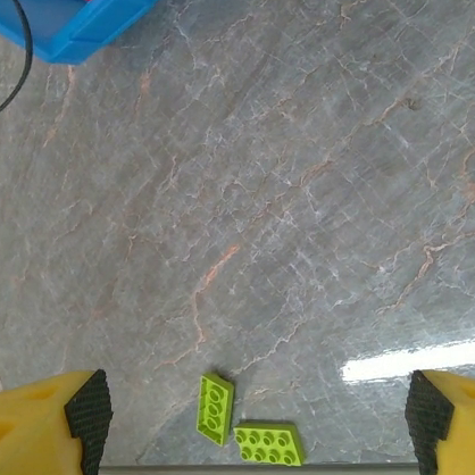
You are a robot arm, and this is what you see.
The axial distance from the jaws to the lime green lego at <265, 442> is 18.9 cm.
The end effector reaches the blue bin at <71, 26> with its fingertips after moving 14.9 cm to the left, 5.9 cm up and 32.0 cm forward.
I need to move sideways to line up with the lime green lego at <265, 442>, and the move is 0.8 cm to the right.
In the gripper frame, the vertical correction needed to align with the lime green lego at <265, 442> is 26.2 cm down.
